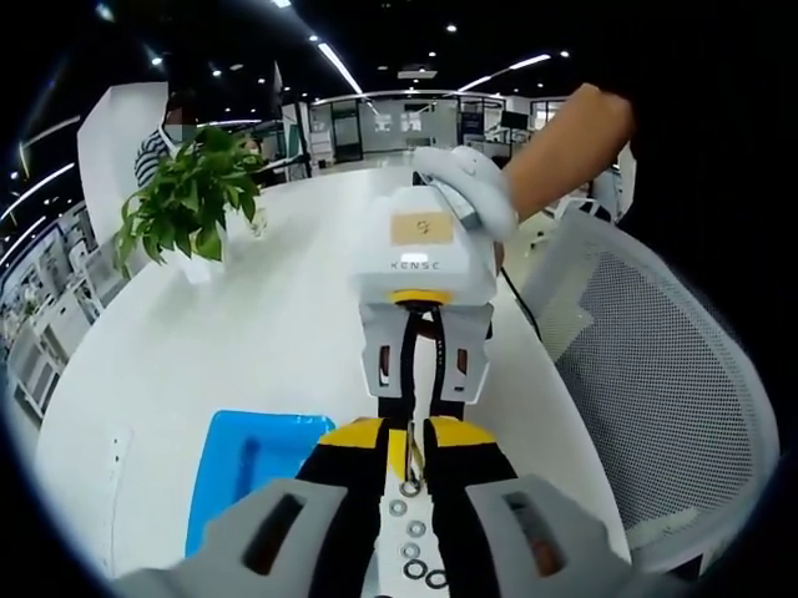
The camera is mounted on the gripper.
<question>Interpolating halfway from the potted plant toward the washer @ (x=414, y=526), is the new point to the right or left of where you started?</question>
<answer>right</answer>
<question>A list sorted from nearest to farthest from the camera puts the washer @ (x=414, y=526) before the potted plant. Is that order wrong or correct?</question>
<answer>correct</answer>
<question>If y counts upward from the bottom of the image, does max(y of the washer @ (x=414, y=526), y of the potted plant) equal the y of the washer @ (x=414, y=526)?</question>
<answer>no</answer>
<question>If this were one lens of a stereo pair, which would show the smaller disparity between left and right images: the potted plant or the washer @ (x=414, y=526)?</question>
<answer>the potted plant</answer>
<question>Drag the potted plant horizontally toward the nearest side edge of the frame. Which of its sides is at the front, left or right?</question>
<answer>left</answer>
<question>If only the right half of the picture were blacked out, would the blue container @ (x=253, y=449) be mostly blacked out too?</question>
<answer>no</answer>
